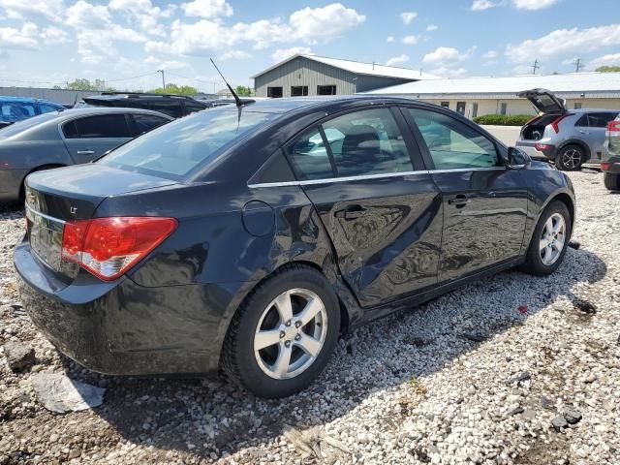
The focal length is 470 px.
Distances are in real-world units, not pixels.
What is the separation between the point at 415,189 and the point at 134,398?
207 centimetres

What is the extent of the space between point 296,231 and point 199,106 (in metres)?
10.9

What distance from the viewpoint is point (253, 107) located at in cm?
317

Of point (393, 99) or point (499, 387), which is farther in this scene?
point (393, 99)

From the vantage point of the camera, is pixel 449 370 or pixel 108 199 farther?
pixel 449 370

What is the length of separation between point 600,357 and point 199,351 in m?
2.55

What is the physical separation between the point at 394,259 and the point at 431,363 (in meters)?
0.71

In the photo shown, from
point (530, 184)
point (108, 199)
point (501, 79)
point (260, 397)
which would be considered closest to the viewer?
point (108, 199)

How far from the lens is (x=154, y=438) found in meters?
2.31

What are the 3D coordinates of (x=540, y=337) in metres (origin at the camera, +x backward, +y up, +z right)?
(-3.33, -0.74, 1.62)

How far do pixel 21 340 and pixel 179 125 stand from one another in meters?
1.77

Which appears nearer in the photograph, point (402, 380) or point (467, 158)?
point (402, 380)

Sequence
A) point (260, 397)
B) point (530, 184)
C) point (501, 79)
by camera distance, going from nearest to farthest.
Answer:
point (260, 397) → point (530, 184) → point (501, 79)

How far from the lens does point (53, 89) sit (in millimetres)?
41750

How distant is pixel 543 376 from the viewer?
288 centimetres

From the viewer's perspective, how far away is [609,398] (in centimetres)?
265

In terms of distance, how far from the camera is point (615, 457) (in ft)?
7.30

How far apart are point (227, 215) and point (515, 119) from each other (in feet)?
113

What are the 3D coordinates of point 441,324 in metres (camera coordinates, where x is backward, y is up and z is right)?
(-3.53, -0.68, 0.97)

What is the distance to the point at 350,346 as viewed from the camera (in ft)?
10.5

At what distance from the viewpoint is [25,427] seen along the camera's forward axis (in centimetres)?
235

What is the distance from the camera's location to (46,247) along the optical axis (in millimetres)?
2416

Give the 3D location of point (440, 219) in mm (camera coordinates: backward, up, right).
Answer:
(-3189, 88, 876)
